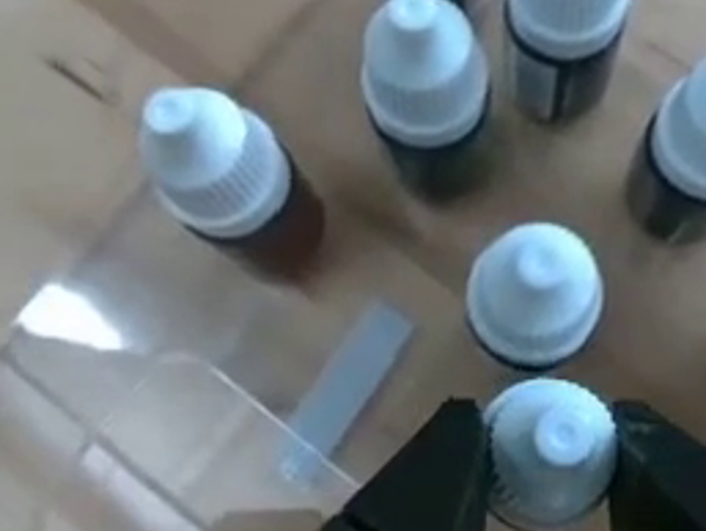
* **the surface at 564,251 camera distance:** 10.5 cm
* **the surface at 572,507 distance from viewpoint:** 9.7 cm
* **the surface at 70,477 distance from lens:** 15.7 cm
